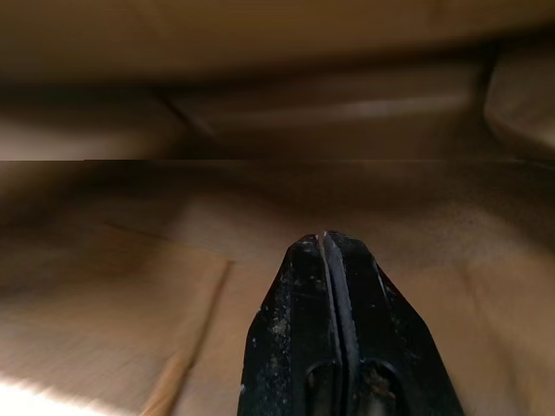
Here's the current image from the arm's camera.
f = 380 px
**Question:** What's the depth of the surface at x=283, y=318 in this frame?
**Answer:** ~0.067m

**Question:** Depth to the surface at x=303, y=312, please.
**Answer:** ~0.068m

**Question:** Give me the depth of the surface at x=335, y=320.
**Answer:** ~0.067m

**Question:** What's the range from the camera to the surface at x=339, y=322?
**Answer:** ~0.067m

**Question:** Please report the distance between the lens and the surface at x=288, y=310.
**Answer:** ~0.069m

